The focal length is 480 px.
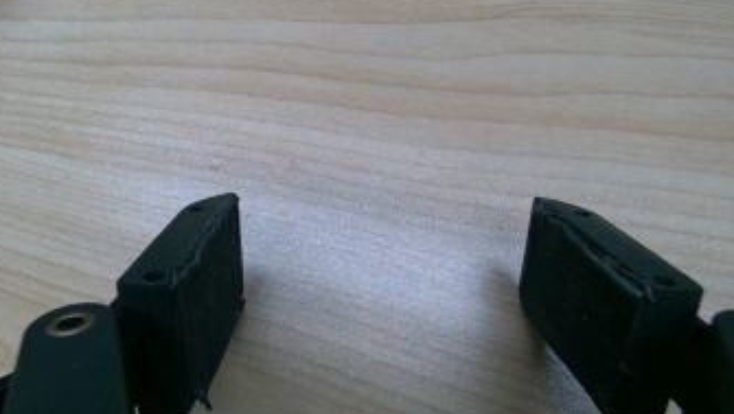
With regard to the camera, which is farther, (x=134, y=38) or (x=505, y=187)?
(x=134, y=38)

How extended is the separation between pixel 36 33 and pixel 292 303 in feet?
0.40

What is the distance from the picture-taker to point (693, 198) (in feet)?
0.41

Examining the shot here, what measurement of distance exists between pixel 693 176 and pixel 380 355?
0.310ft

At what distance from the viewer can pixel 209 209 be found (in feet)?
0.27

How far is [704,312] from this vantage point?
109 millimetres

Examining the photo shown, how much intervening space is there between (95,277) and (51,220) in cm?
2.1

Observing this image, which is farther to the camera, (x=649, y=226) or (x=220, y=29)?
(x=220, y=29)

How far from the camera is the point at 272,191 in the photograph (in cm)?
11.9

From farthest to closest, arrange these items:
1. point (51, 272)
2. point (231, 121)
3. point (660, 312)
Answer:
point (231, 121) > point (51, 272) > point (660, 312)

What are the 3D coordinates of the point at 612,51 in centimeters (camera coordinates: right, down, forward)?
(7.5, -4.7, 14.9)

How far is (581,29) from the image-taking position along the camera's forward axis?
0.15 metres

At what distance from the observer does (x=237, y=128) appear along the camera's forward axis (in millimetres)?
128

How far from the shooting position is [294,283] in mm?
107

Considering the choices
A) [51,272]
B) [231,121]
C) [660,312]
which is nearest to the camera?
[660,312]

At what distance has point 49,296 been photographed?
0.10 m

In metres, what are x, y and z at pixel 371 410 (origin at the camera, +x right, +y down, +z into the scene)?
(0.001, 0.041, 0.094)

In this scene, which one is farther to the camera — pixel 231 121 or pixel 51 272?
pixel 231 121

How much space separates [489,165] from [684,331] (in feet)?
0.22

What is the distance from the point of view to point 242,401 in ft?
0.31

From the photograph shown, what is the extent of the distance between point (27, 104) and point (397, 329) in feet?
0.39

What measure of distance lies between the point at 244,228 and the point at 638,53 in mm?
129

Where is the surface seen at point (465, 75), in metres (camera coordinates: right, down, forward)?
(0.029, -0.038, 0.141)
